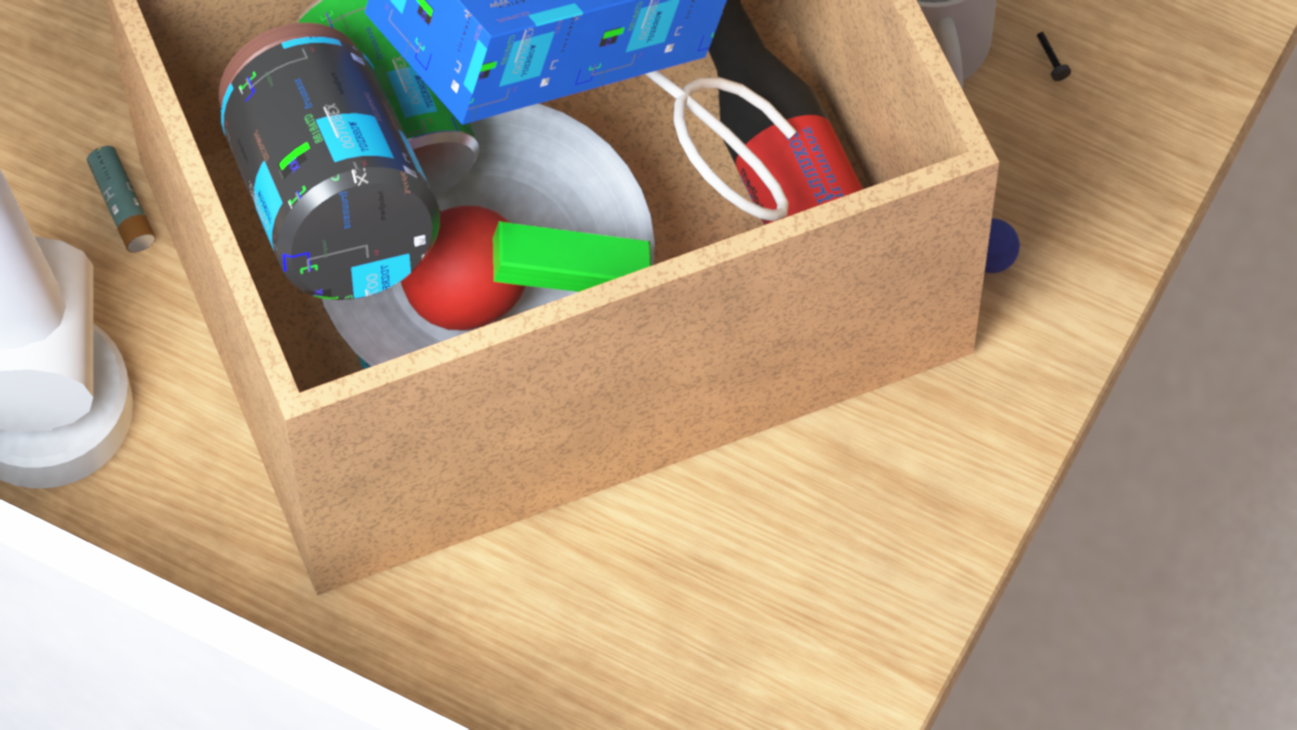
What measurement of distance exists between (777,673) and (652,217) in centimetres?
29.4

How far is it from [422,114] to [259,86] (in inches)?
4.34

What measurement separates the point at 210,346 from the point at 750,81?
13.61 inches

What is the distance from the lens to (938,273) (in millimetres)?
2371

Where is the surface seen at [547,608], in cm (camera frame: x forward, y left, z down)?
(241.1, 5.6, 13.5)

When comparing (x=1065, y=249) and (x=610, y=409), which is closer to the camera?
(x=610, y=409)

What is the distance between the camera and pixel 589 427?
2.365 metres

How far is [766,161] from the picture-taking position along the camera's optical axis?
8.112 feet

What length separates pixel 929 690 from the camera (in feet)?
7.831

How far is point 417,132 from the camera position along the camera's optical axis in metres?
2.358

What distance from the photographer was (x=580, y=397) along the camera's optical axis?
2329mm

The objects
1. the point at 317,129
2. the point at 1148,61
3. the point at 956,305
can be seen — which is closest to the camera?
the point at 317,129

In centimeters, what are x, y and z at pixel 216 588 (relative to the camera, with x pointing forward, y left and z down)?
(241.7, 24.1, 12.5)

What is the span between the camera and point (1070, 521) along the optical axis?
327.8 cm

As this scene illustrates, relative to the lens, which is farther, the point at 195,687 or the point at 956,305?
the point at 956,305

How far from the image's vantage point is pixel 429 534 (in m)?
2.402

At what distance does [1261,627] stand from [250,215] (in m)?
1.034
